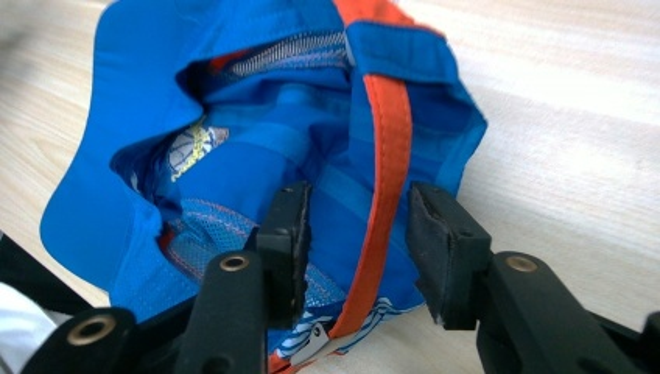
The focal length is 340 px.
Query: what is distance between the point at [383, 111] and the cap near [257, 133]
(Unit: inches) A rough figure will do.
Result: Taking depth into account, the point at [383, 111] and the cap near [257, 133] are 3 inches apart.
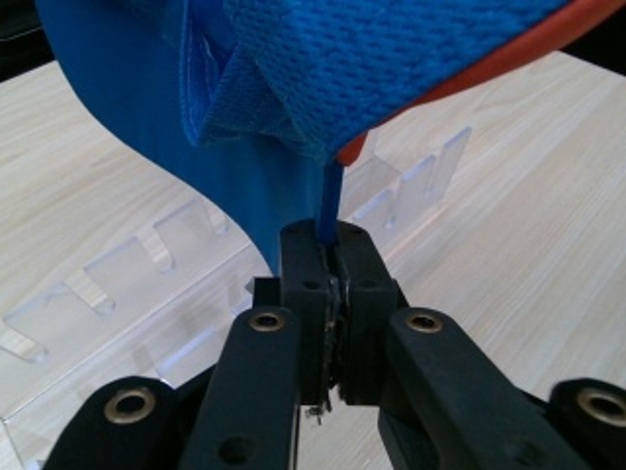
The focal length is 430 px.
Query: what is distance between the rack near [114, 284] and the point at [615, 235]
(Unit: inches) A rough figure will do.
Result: Taking depth into account, the rack near [114, 284] and the point at [615, 235] are 13 inches apart.
